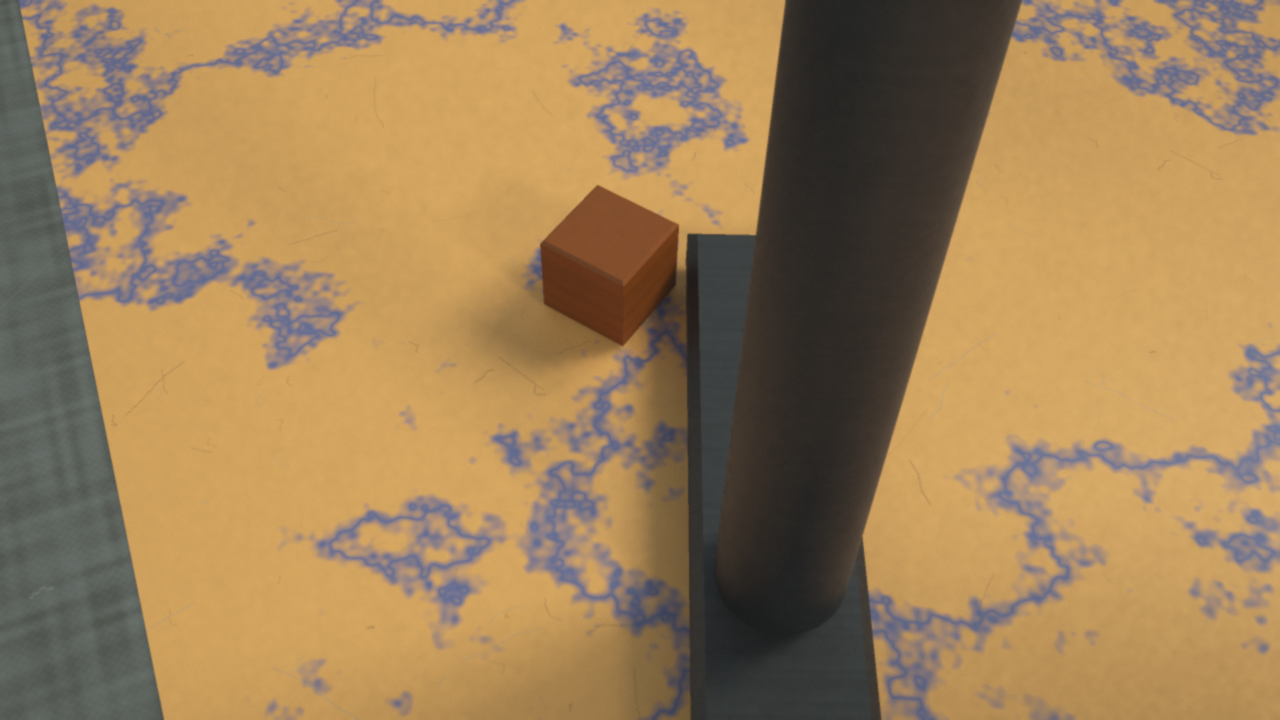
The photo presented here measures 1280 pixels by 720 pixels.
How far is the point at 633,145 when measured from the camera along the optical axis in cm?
30.3

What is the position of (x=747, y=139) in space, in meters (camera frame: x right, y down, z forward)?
(0.025, -0.051, 0.305)

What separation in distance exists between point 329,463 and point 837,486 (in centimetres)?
11.0

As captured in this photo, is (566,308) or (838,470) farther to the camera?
(566,308)

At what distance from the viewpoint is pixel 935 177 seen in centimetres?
13.5

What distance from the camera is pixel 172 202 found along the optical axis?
29.0 cm

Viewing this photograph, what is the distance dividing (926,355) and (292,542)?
12.9 cm

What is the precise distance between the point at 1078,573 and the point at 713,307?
0.084m

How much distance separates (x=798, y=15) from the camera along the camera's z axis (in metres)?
0.126

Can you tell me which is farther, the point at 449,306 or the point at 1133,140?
the point at 1133,140

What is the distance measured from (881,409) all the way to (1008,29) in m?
0.058

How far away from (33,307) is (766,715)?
0.564ft

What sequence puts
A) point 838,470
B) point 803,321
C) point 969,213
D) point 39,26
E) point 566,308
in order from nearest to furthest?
1. point 803,321
2. point 838,470
3. point 566,308
4. point 969,213
5. point 39,26

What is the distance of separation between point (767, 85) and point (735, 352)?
93 mm

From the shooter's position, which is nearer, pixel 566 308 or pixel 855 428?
pixel 855 428

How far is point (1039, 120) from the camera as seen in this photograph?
1.019 ft

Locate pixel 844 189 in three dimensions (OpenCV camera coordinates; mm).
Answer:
(21, -18, 136)

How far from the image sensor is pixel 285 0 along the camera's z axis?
1.095 ft

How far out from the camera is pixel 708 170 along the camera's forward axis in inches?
11.76

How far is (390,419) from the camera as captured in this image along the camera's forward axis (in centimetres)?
25.5

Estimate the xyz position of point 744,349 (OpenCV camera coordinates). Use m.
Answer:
(0.014, -0.001, 0.172)

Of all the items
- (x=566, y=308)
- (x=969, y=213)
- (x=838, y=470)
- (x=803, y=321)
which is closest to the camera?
(x=803, y=321)

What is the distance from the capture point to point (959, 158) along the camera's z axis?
0.442ft
